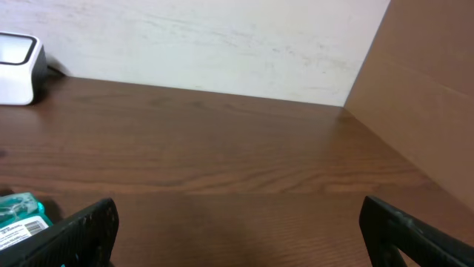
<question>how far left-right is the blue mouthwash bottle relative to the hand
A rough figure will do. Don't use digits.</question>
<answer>eighteen centimetres to the left</answer>
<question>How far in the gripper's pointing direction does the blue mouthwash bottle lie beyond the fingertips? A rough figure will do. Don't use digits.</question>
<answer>eight centimetres</answer>
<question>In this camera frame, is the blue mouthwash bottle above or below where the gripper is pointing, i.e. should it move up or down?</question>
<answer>down</answer>
